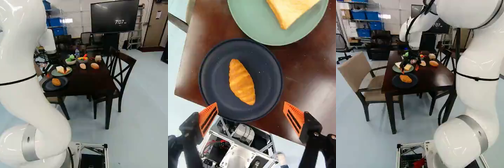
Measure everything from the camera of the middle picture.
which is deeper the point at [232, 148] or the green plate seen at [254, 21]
the point at [232, 148]
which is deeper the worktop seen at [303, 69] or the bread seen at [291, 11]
the worktop
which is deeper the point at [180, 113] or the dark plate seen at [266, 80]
the point at [180, 113]
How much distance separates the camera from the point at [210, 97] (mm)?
263 mm
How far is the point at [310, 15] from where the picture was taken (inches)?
8.8 in
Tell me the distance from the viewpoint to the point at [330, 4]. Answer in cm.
21.9 cm
